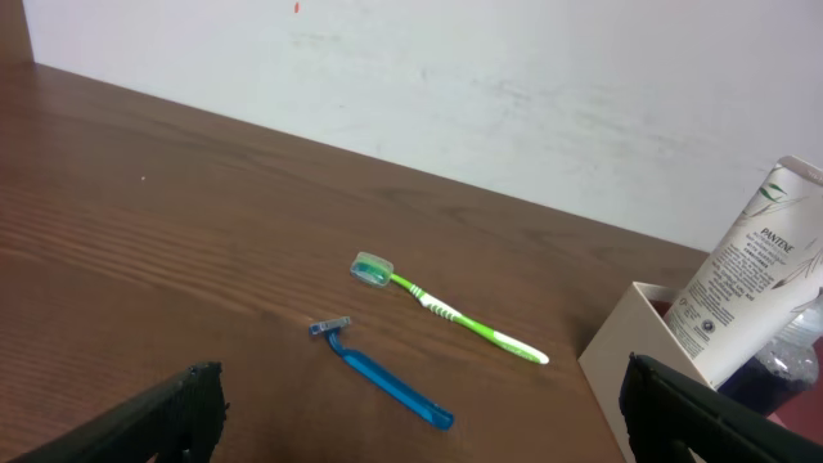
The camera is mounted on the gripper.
Measured sideways from the fingers, the position of the toothbrush seen at (373, 269) is 3.6 cm left.
Relative to the end effector, the white tube falls on the right.
The axial distance from the jaws to the white tube is 13.0 cm.
The approach depth from the fingertips to the toothbrush seen at (373, 269) is about 25.2 cm.
